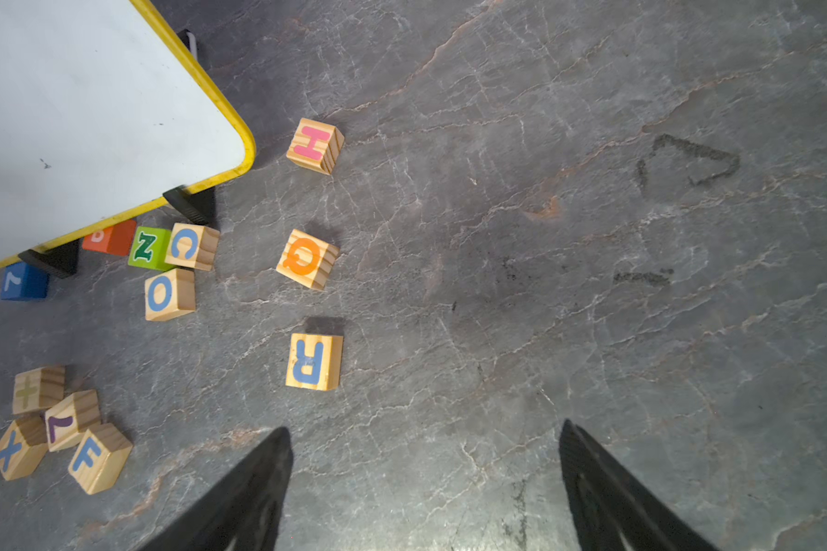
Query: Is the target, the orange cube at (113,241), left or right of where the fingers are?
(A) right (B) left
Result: (B) left
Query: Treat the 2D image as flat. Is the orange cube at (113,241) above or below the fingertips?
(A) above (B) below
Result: (A) above
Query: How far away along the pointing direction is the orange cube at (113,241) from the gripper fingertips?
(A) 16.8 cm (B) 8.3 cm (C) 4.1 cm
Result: (A) 16.8 cm
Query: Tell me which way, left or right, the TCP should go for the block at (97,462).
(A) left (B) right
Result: (A) left
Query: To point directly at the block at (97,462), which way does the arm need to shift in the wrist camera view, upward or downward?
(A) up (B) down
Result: (B) down
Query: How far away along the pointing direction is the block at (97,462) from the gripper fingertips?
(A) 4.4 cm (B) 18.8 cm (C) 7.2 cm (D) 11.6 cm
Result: (C) 7.2 cm
